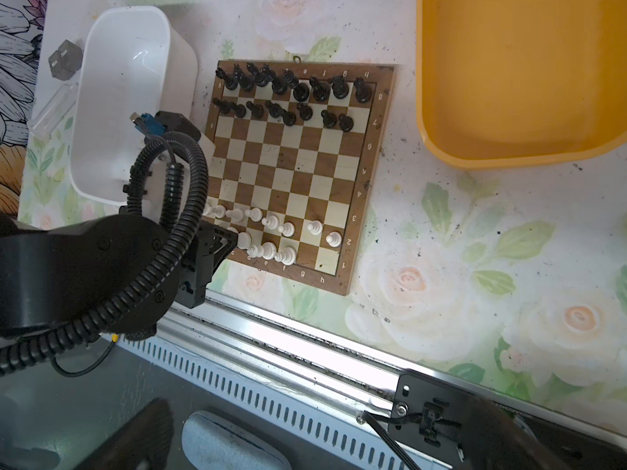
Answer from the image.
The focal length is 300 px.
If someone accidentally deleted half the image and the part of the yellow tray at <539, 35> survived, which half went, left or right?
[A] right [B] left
[B] left
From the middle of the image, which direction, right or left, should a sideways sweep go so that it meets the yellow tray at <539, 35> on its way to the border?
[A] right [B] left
[A] right
